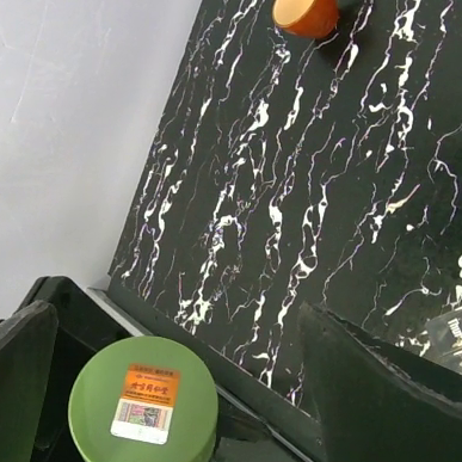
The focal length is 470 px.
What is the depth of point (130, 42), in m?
0.755
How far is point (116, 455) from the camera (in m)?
0.145
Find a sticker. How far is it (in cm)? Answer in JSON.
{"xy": [149, 390], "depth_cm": 15.5}
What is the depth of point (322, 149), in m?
0.499
